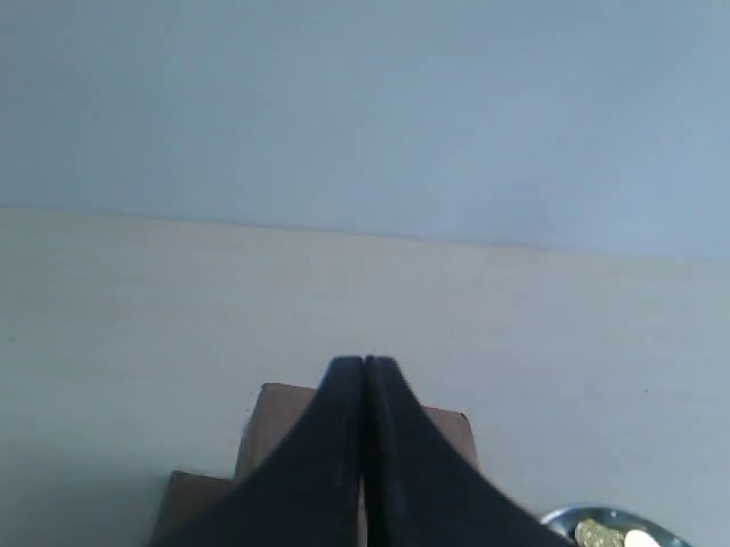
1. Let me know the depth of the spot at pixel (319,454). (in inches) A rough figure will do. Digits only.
3
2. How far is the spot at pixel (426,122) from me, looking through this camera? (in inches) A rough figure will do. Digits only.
23
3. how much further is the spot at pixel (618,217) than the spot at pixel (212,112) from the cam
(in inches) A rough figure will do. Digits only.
7
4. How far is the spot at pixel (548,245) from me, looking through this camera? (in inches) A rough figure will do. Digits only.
29
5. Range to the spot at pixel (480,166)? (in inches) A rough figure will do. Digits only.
25
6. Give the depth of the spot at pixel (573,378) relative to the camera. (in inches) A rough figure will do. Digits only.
22
